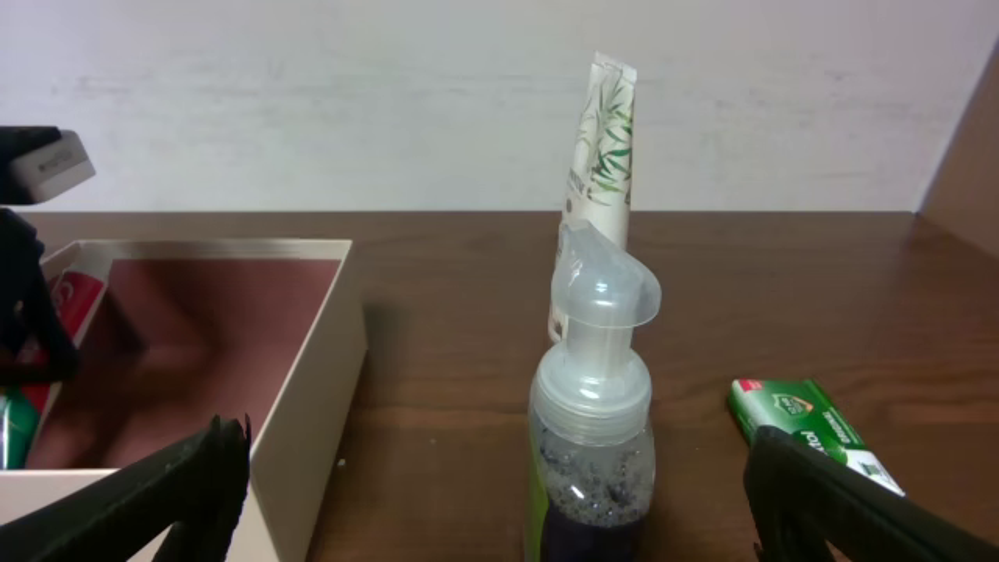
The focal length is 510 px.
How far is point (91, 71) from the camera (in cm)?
52.7
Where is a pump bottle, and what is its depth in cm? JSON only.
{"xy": [595, 422], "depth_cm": 16.2}
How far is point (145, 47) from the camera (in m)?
0.517
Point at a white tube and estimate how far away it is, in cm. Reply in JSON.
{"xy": [601, 156], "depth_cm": 27.1}
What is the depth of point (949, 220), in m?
0.581
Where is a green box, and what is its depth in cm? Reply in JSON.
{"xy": [804, 422], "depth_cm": 28.9}
